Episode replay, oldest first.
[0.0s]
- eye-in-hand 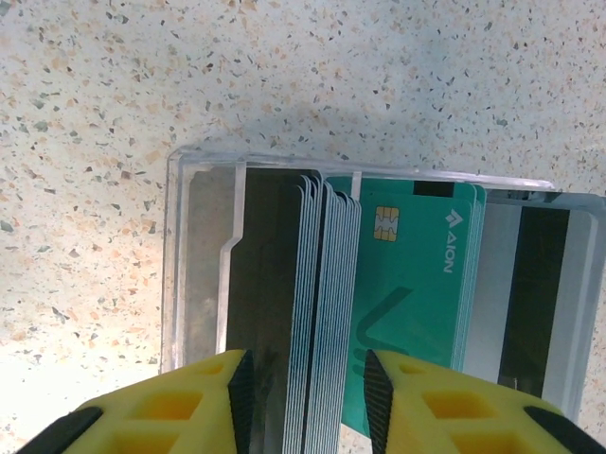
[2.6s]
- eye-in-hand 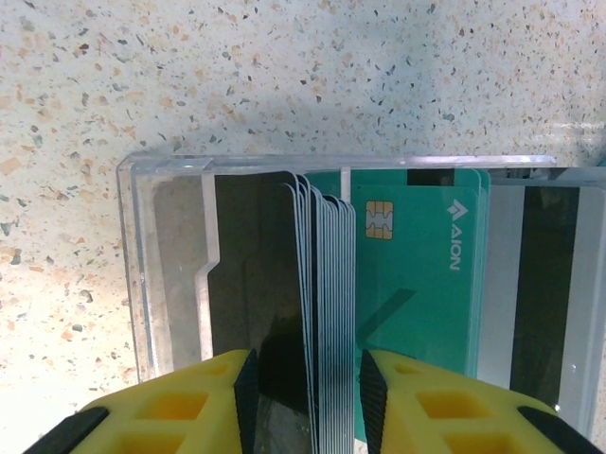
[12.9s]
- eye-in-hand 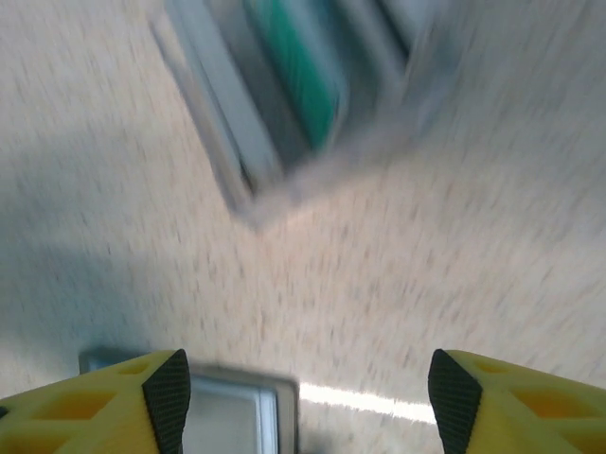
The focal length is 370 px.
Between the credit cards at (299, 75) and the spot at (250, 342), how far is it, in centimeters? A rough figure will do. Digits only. 15
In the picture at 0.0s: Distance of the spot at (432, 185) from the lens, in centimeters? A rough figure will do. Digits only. 10
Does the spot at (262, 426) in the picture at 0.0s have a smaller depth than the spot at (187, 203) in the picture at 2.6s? yes
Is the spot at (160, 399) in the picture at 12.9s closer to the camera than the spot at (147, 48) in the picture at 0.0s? yes
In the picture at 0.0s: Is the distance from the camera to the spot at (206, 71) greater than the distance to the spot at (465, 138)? no
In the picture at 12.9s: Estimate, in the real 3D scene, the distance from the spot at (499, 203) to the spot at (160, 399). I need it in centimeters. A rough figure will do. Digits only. 15
